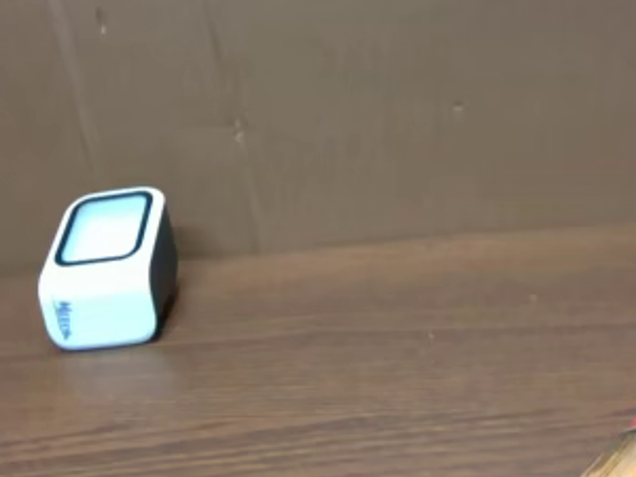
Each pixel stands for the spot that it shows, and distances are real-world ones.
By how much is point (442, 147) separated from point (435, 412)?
26.8 cm

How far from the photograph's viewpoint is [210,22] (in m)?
0.59

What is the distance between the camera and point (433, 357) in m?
0.45

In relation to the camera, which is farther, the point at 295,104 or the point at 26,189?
the point at 26,189

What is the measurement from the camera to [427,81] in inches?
22.75

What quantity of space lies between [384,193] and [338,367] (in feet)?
0.69

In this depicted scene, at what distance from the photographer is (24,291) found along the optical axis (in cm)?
66.5

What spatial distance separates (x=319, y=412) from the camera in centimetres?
41.9

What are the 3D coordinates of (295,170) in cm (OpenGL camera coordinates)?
(-2.0, 6.1, -62.7)

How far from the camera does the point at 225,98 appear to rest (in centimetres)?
61.2

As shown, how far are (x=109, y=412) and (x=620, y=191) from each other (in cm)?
44.6

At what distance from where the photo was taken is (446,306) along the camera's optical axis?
0.51m

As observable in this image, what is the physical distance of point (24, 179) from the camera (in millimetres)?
678

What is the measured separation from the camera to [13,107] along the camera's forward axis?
650 millimetres

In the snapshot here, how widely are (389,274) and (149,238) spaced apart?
19.7cm

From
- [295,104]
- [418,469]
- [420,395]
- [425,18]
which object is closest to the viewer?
[418,469]

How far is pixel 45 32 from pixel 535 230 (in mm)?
469

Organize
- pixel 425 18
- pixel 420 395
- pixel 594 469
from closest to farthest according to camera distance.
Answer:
1. pixel 594 469
2. pixel 420 395
3. pixel 425 18

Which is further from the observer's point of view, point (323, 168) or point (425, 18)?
point (323, 168)

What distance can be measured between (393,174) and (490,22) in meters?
0.15

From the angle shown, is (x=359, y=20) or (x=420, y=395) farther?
(x=359, y=20)

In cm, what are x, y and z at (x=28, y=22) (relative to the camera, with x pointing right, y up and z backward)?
(-25.7, 19.2, -61.4)

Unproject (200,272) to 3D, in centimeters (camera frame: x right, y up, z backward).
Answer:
(-11.0, -3.2, -64.2)
